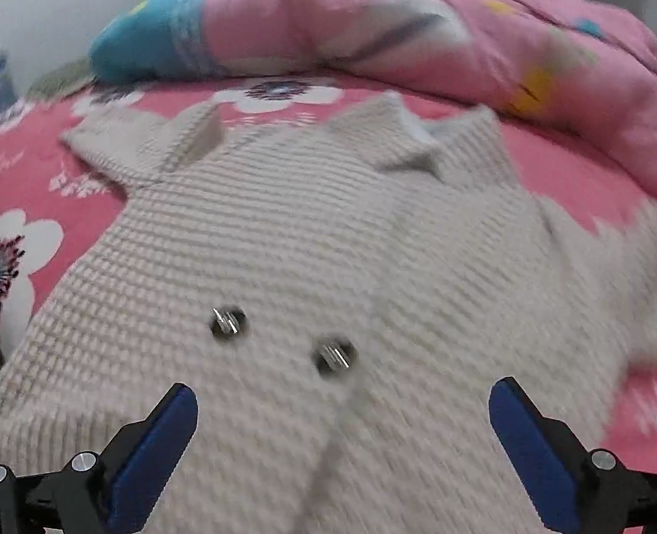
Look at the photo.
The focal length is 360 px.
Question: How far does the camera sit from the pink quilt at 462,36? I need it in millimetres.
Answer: That's 517 mm.

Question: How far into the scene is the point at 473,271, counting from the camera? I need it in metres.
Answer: Close to 0.274 m.

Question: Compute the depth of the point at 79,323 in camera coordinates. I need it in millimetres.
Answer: It's about 253 mm away.

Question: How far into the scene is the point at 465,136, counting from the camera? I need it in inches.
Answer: The point at 465,136 sits about 15.9 in away.

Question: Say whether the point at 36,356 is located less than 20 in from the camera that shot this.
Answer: yes

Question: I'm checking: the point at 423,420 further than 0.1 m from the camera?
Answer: yes

